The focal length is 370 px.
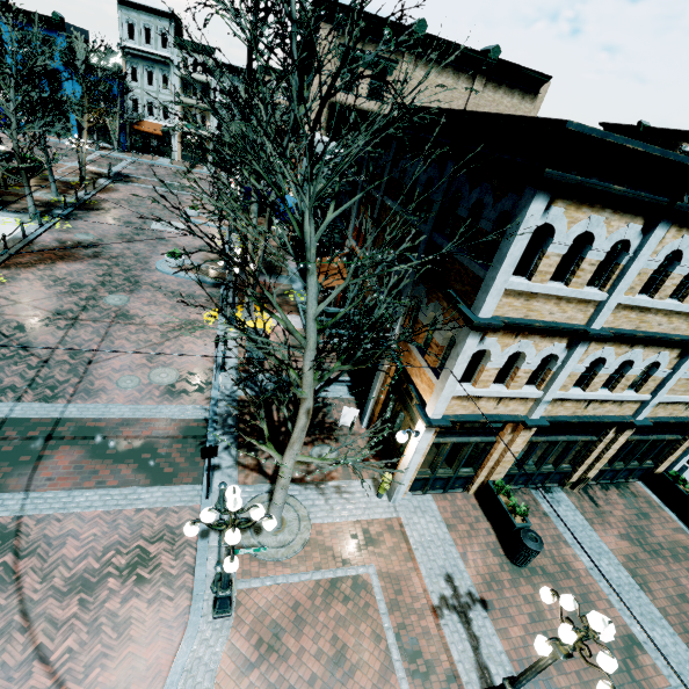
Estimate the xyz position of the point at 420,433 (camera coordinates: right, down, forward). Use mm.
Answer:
(1907, 2244, 9428)

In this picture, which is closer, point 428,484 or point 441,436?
point 441,436

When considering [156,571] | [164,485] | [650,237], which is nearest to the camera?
[650,237]

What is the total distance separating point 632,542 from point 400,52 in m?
26.3

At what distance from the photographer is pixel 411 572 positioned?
928 cm

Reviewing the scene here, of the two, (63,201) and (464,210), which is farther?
(63,201)

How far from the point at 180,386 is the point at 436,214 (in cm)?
1008

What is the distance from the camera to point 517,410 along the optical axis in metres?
9.94

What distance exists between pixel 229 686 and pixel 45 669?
3.20 meters

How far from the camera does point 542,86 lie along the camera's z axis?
82.0ft

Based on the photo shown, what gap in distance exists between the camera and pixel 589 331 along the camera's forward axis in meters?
8.39

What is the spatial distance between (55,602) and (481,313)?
1025 cm

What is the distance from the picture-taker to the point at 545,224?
23.5 feet

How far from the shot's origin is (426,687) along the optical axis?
7.43m

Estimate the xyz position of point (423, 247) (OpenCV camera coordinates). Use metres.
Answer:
(2.09, -2.56, 9.86)

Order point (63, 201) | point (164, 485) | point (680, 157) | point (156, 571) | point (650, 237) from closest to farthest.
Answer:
point (680, 157)
point (650, 237)
point (156, 571)
point (164, 485)
point (63, 201)

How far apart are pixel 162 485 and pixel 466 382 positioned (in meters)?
8.33

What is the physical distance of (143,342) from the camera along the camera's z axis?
1455cm

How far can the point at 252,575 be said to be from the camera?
8.35 m

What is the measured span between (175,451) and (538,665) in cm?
959

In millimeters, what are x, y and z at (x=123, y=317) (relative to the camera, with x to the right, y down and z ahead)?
(-9494, -1165, 15679)

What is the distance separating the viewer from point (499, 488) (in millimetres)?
10775

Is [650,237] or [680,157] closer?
[680,157]
